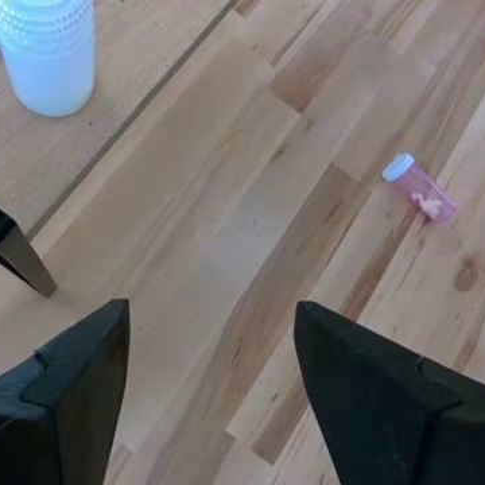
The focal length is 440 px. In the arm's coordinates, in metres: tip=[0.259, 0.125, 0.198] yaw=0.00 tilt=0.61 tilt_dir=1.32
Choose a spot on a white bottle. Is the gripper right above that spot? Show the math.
White bottle: pixel (45, 27)
Spot straight below the gripper: (144, 342)
Offset right in the picture ≈ -0.050 m
Offset up in the picture ≈ 0.089 m
Picture right, in the arm's axes = (cos(yaw), sin(yaw)) = (cos(0.00), sin(0.00)) = (1.000, 0.000)
Picture up, in the arm's axes = (-sin(yaw), cos(yaw)) = (0.000, 1.000)
Move = offset right * picture right + offset up * picture up = -0.050 * (1.000, 0.000) + 0.089 * (0.000, 1.000) = (-0.050, 0.089) m
New position = tip + move = (0.259, 0.125) + (-0.050, 0.089) = (0.209, 0.214) m
Distance to move = sqrt((-0.050)^2 + 0.089^2) = 0.102 m
Lined up (within 0.02 m)? 0.102 >= 0.02, so no
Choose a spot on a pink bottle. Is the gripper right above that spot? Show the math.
Pink bottle: pixel (410, 181)
Spot straight below the gripper: (144, 342)
Offset right in the picture ≈ 0.224 m
Offset up in the picture ≈ 0.136 m
Picture right, in the arm's axes = (cos(yaw), sin(yaw)) = (cos(0.00), sin(0.00)) = (1.000, 0.000)
Picture up, in the arm's axes = (-sin(yaw), cos(yaw)) = (0.000, 1.000)
Move = offset right * picture right + offset up * picture up = 0.224 * (1.000, 0.000) + 0.136 * (0.000, 1.000) = (0.224, 0.136) m
New position = tip + move = (0.259, 0.125) + (0.224, 0.136) = (0.483, 0.261) m
Distance to move = sqrt(0.224^2 + 0.136^2) = 0.262 m
Lined up (within 0.02 m)? 0.262 >= 0.02, so no
